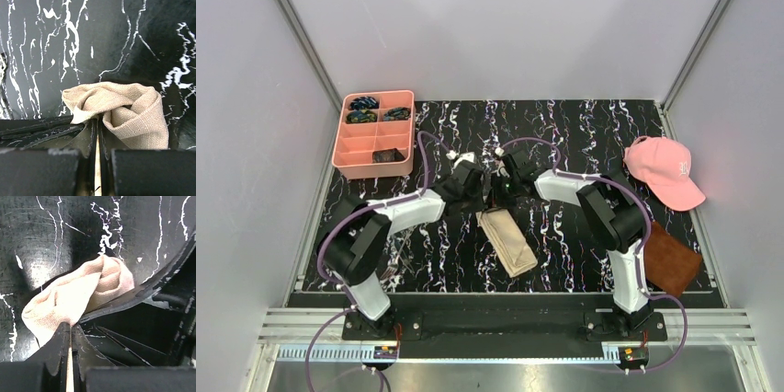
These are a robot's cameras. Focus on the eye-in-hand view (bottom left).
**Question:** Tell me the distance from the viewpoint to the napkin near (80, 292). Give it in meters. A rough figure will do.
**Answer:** 0.15

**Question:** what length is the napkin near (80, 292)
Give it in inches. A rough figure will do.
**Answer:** 3

